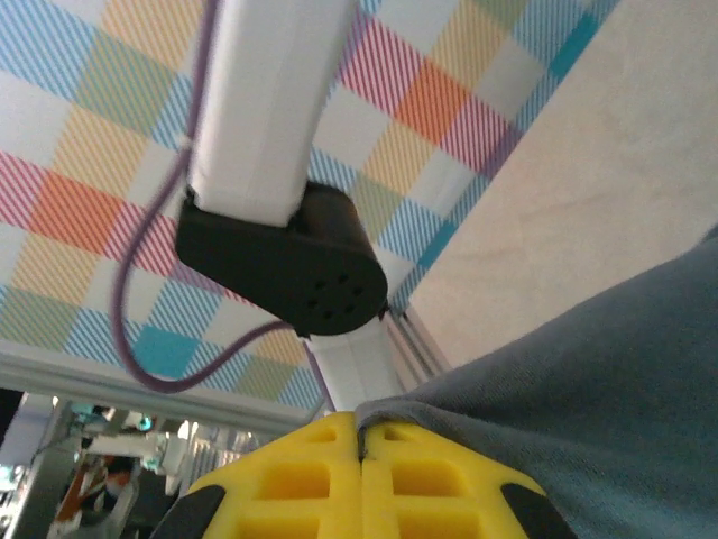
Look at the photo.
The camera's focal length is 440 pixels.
1. How far back from the lens is point (717, 207) in centimeters?
37.5 centimetres.
2. How far back from the lens is point (320, 486) in centimeters?
7.1 centimetres.
3. How far back from the lens is point (387, 376) in centimeters?
30.8 centimetres.
4. How far back from the lens is point (218, 240) in centimeters?
20.2 centimetres.
5. How far back from the lens is point (84, 39) in centimeters?
47.5 centimetres.
6. How far back from the lens is point (210, 313) in centimeters?
66.5 centimetres.
7. How far off is point (211, 84) from whoever took this picture in centimeters?
18.2 centimetres.
8. Give me the direct distance from point (320, 486) to point (717, 207). Measure in centimeters.
44.9 centimetres.
